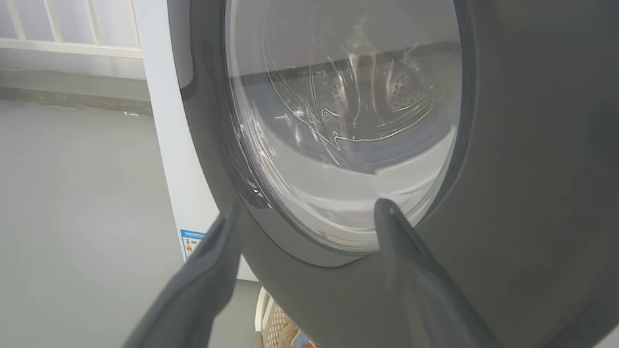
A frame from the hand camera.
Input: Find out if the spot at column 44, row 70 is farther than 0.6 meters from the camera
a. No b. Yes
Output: b
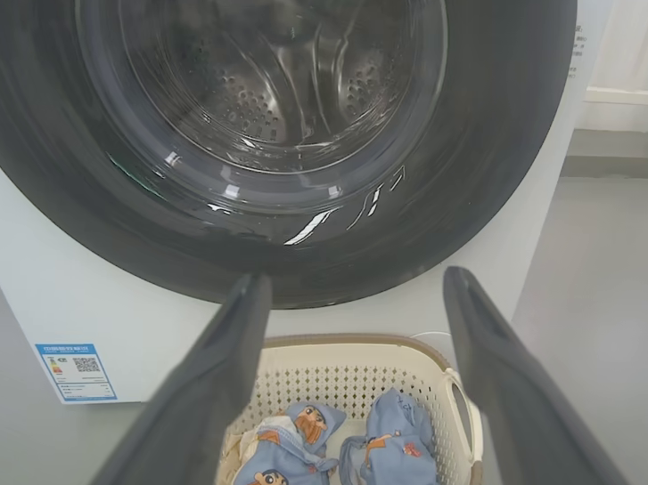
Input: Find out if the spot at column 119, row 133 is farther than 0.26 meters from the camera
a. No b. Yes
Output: b
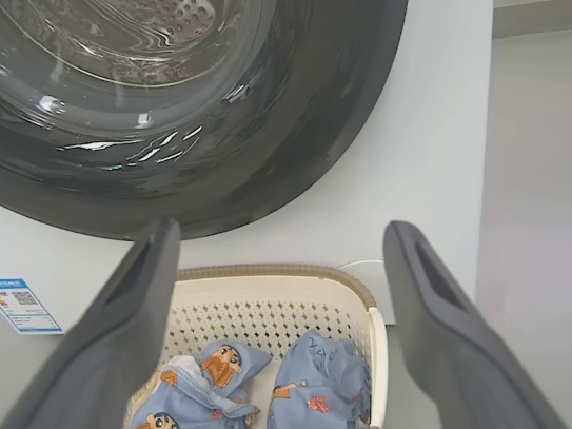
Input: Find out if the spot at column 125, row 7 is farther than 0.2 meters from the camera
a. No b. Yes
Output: b
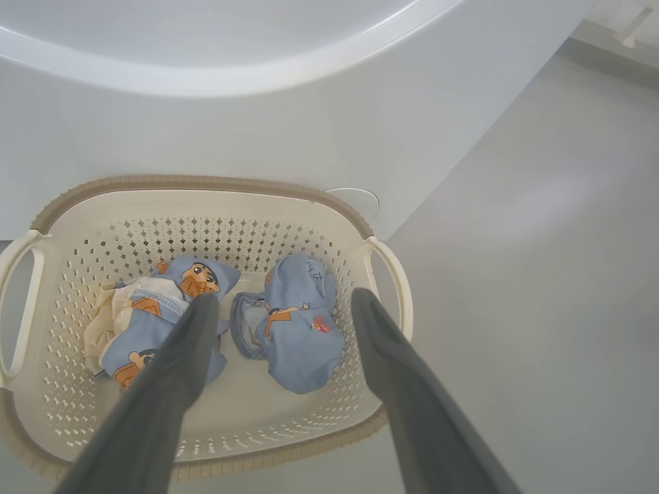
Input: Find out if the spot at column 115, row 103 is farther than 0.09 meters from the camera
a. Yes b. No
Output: a
